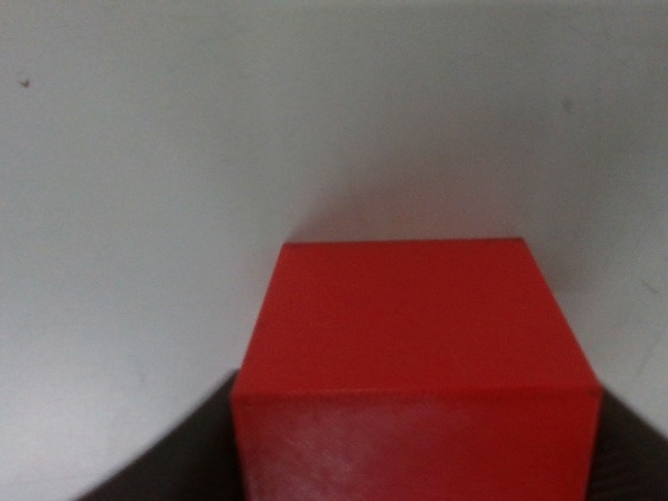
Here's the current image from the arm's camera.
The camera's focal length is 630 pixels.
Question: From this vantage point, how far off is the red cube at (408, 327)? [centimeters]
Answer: 10.0cm

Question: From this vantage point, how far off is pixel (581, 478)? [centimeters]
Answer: 9.1cm

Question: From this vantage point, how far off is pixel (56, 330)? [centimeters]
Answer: 13.9cm

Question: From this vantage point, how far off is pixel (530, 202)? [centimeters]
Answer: 12.2cm

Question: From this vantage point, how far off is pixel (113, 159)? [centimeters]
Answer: 12.2cm

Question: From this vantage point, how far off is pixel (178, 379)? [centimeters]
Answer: 14.3cm

